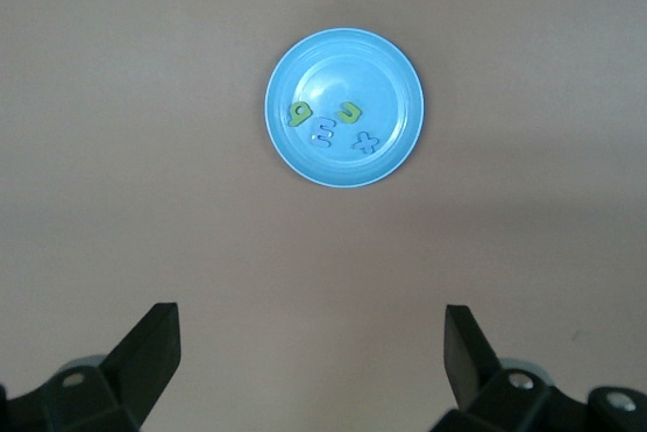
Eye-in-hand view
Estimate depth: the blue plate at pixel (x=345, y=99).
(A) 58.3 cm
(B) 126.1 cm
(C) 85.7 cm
(A)
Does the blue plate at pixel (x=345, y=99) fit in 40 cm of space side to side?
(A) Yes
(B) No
(A)
